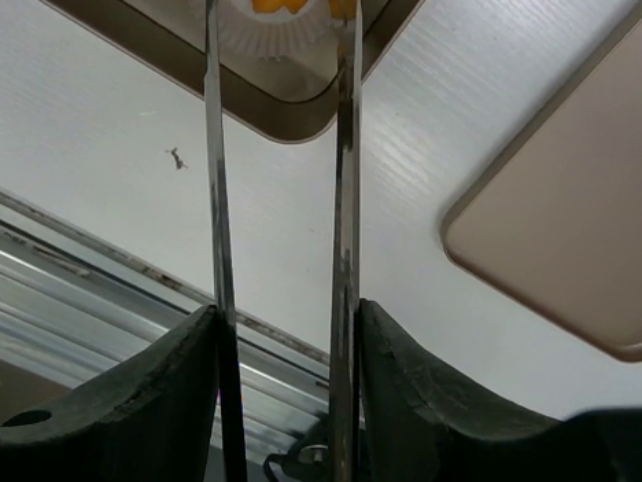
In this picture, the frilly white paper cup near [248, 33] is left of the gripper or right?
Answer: left
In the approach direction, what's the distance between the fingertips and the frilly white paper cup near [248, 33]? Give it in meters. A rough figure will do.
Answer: 0.15
